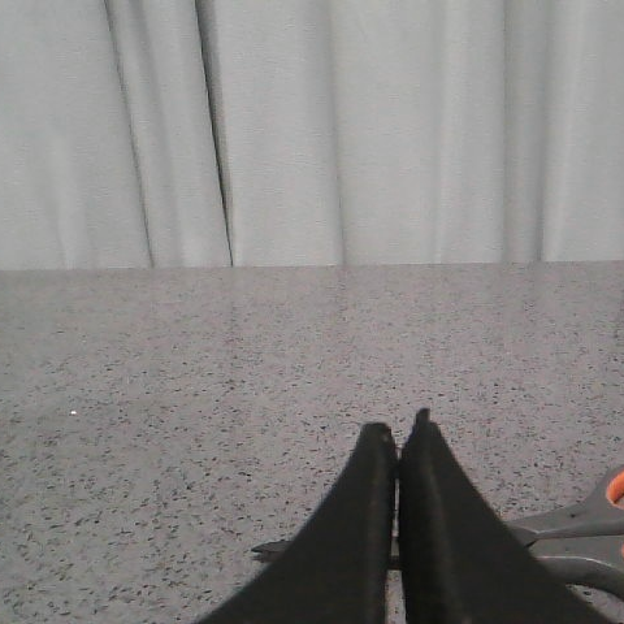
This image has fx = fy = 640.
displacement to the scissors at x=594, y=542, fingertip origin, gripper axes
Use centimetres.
Right 7.4cm / down 10.3cm / forward 9.4cm
